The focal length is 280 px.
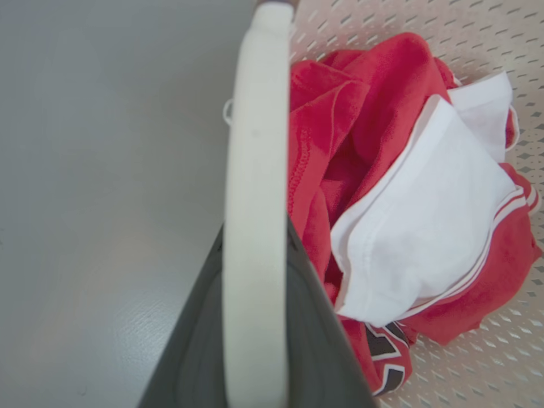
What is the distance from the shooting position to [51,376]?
200 mm

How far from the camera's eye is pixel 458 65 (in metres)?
0.187

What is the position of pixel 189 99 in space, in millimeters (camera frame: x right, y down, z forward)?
(-65, -82, 210)

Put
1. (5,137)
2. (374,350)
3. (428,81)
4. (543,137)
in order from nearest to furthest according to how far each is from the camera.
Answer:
(428,81) → (374,350) → (5,137) → (543,137)

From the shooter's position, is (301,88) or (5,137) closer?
(301,88)

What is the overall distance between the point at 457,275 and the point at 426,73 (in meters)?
0.111

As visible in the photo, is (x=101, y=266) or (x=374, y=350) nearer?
(x=374, y=350)

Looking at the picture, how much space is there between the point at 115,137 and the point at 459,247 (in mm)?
235

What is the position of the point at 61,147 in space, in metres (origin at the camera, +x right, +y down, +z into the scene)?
(-0.154, -0.042, 0.186)

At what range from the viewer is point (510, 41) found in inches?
6.78

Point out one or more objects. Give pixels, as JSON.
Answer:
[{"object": "handle", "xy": [254, 170]}]

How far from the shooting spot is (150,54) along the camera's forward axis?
0.198 metres

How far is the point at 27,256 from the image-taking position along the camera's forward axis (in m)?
0.187

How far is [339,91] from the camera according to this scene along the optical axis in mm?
106

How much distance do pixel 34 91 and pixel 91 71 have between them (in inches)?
1.65

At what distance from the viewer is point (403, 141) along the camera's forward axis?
0.123 m

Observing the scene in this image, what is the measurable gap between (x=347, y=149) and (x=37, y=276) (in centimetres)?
23.4

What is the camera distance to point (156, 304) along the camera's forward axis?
0.219 metres
